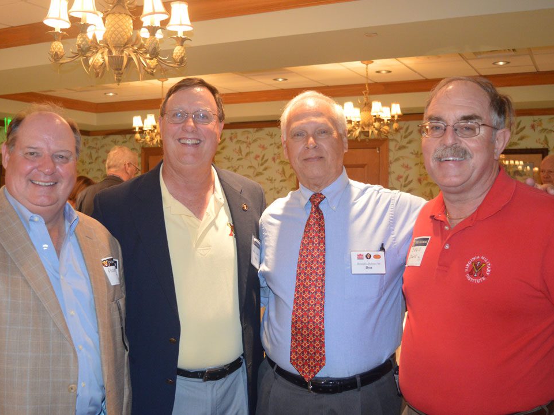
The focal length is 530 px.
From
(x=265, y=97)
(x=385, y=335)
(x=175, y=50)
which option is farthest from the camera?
(x=265, y=97)

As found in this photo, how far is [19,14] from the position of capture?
16.9ft

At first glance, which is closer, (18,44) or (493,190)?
(493,190)

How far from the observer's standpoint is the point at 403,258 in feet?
7.19

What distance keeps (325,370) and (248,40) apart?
355cm

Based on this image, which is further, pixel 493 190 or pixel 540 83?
pixel 540 83

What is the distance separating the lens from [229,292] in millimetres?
2234

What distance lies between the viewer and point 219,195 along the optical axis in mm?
2441

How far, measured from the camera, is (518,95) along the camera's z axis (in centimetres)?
804

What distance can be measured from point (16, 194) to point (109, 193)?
0.59 meters

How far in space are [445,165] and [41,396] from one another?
1517 mm

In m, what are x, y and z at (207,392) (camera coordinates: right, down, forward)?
(-0.28, 0.74, 2.13)

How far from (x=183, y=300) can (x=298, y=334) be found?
0.48 metres

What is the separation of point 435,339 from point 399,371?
10.8 inches

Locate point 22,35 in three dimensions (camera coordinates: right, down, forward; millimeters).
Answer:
(-2769, -1867, 5689)

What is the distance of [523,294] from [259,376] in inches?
45.7

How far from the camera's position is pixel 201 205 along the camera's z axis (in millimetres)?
2380

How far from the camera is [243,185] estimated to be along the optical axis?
2582mm

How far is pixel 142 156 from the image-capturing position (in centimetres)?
1116

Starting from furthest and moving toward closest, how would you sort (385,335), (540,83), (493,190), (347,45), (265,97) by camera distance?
(265,97), (540,83), (347,45), (385,335), (493,190)

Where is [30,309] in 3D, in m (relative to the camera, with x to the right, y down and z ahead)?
(-0.78, 0.32, 1.66)

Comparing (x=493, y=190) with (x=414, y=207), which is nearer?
(x=493, y=190)

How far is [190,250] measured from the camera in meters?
2.22
